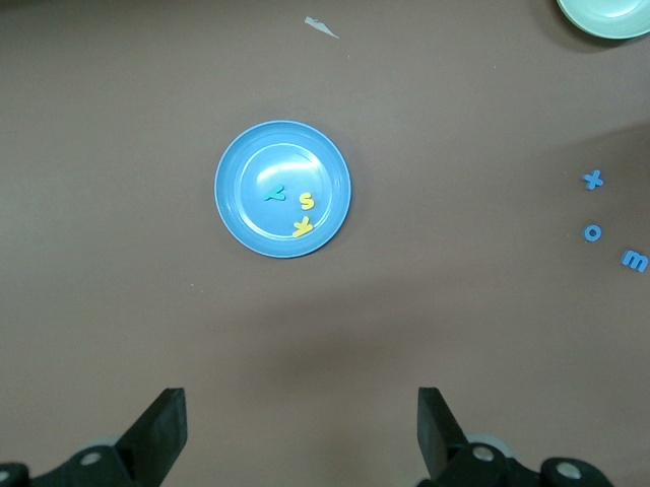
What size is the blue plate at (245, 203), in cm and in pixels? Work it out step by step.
Actual size: about 20.1 cm
Edges: (282, 120), (282, 258)
Size in the image = 258 - 120 = 138 px
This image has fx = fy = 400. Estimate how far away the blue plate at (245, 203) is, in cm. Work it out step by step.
Depth = focal length * actual size / size in the image = 400 * 20.1 / 138 = 58.3 cm
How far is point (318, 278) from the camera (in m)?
0.612
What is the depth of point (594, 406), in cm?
63.6
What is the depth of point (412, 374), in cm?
63.0
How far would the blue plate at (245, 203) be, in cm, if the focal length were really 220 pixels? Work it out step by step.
Depth = focal length * actual size / size in the image = 220 * 20.1 / 138 = 32.0 cm
